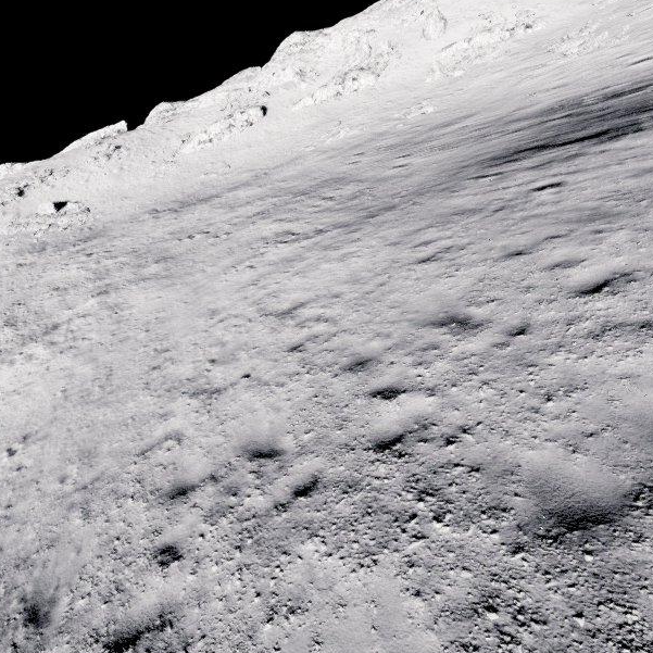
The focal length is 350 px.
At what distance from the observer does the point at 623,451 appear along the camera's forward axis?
365 cm

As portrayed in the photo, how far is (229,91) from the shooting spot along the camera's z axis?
5733cm

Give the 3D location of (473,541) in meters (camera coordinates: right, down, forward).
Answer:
(1.48, 2.17, 3.50)

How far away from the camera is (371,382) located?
6286 millimetres

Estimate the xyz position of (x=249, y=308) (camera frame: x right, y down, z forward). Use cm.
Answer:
(-267, -63, 1193)

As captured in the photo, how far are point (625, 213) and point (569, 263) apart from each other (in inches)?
82.9

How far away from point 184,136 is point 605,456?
5868 centimetres

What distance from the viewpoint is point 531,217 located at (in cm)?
888

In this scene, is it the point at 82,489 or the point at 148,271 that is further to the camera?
the point at 148,271

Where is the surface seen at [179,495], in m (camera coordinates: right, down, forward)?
(-2.63, 3.04, 6.12)

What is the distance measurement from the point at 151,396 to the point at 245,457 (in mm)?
5298

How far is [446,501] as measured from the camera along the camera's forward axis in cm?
396

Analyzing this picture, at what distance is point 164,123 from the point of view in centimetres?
5558

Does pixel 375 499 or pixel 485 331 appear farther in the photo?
pixel 485 331

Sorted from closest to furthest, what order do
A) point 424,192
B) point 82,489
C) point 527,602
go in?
point 527,602 → point 82,489 → point 424,192

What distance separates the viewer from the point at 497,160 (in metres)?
14.7

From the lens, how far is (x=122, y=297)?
62.2 feet

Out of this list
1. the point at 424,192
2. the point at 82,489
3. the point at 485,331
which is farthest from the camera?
the point at 424,192

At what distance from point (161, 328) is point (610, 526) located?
14.5m

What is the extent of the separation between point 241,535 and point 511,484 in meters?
3.58

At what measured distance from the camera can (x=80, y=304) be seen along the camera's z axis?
2011 cm

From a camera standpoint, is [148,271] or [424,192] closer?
[424,192]

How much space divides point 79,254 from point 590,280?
34671mm
